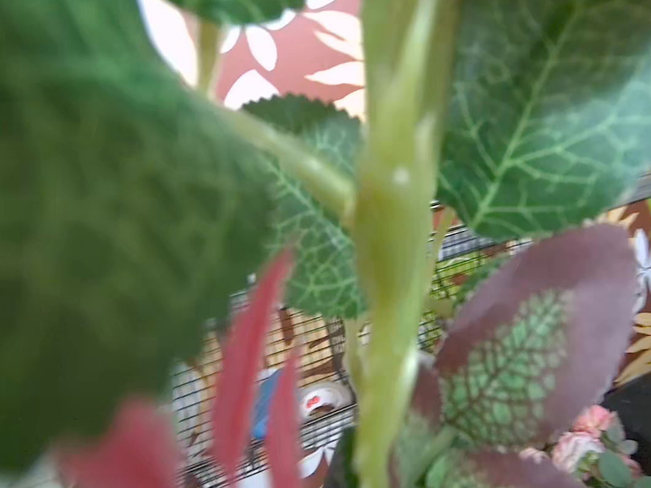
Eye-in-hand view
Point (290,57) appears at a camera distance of 17.5 inches.
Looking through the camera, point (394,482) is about 3.0 inches away.
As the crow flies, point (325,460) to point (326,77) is 16.2 inches.
